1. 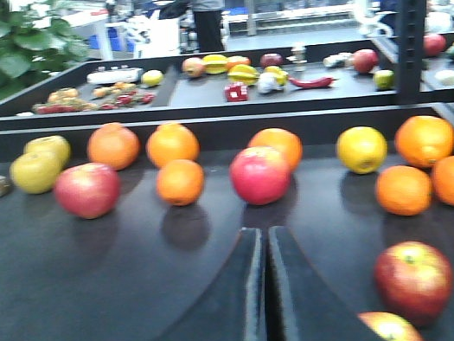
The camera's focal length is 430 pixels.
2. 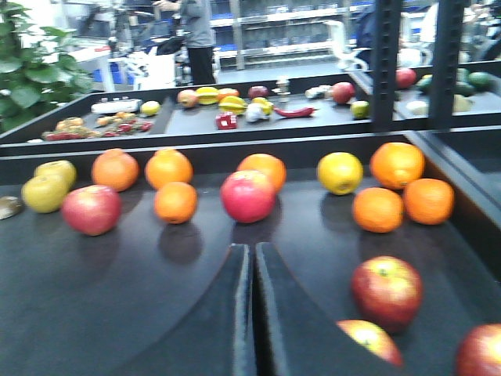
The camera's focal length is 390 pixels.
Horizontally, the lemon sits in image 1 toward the right.
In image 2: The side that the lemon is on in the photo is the right.
